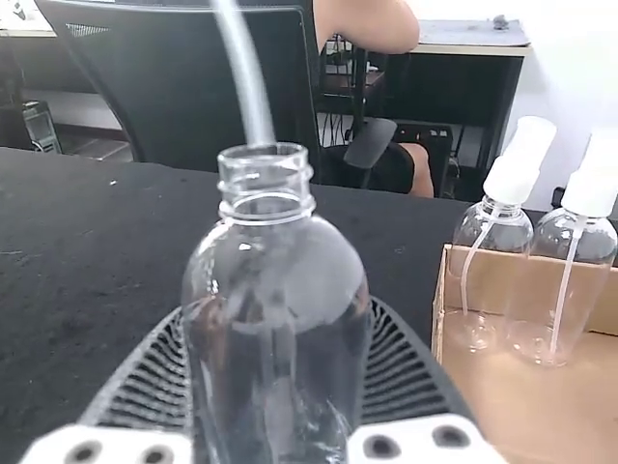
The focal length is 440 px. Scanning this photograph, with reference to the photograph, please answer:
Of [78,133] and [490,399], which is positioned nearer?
[490,399]

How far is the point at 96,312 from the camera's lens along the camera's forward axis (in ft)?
1.024

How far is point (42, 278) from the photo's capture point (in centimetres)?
34.6

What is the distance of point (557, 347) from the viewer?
0.875 feet

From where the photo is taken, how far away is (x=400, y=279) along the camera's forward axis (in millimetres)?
325

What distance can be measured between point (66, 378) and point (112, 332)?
0.129ft

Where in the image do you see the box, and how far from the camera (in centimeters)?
[542,411], 24.1 centimeters

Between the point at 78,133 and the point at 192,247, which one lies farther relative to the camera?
the point at 78,133

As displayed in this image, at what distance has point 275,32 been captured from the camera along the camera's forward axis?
61.7 centimetres

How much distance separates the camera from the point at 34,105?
6.025 ft

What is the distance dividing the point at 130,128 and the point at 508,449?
77.9 centimetres

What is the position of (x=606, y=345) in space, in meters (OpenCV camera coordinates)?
(0.191, 0.075, 0.276)

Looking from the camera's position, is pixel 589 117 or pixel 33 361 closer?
pixel 33 361

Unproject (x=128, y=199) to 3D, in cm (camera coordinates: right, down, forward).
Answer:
(-17.4, -2.7, 43.9)

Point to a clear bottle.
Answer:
(275, 310)

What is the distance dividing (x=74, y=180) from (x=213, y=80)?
0.965 feet

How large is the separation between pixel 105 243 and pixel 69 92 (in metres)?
2.144

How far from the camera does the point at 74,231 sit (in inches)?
15.68

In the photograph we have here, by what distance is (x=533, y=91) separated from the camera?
1.492 metres
